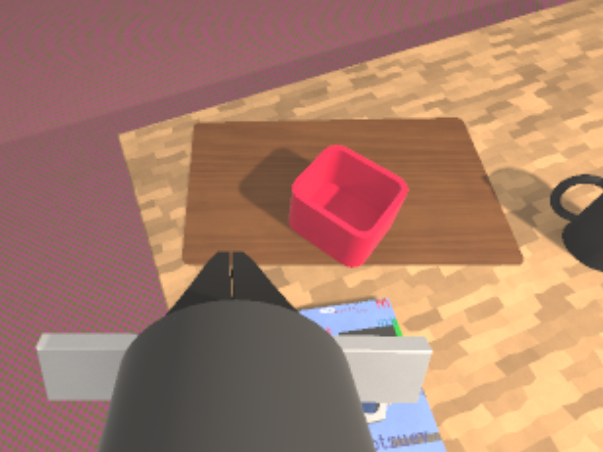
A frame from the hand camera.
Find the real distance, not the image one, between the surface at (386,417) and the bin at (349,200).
9.5 inches

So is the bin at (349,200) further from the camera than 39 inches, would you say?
nope

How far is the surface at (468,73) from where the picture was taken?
28.5 inches

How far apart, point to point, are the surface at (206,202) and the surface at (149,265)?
39.7 inches

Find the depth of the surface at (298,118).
25.3 inches

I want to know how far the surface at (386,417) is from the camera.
17.5 inches

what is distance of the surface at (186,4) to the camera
88.4 inches

